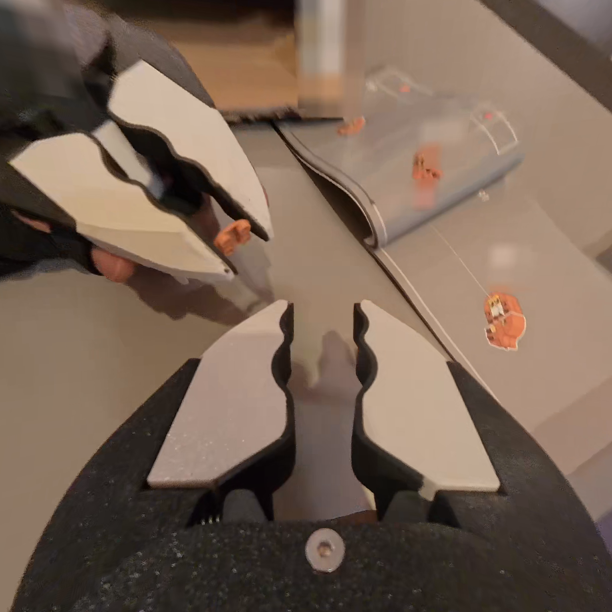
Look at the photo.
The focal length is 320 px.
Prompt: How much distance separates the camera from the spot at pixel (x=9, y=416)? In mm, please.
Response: It's about 221 mm away.

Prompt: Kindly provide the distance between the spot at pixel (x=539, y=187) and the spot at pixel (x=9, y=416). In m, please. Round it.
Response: Looks like 0.42 m.

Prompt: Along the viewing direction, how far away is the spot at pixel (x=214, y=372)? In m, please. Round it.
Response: It's roughly 0.09 m from the lens.

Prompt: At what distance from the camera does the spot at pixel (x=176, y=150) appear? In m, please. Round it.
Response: 0.13 m, roughly.

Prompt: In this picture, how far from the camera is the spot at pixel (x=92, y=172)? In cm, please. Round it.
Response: The camera is 13 cm from the spot at pixel (x=92, y=172).

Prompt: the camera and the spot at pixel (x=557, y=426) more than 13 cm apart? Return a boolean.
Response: true

